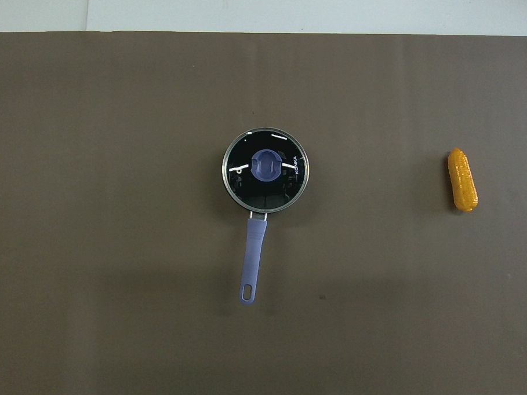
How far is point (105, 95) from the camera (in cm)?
90.0
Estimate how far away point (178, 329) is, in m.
0.84
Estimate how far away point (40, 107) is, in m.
0.90
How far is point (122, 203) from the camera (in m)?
0.87
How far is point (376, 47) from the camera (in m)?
0.93
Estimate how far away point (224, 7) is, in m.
0.94
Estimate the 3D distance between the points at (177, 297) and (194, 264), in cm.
7.7
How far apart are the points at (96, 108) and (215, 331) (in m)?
0.56
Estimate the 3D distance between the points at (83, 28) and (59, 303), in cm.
62.1
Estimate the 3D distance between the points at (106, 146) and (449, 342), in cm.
85.6
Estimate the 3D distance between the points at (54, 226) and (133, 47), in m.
0.44
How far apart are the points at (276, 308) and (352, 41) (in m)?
0.64
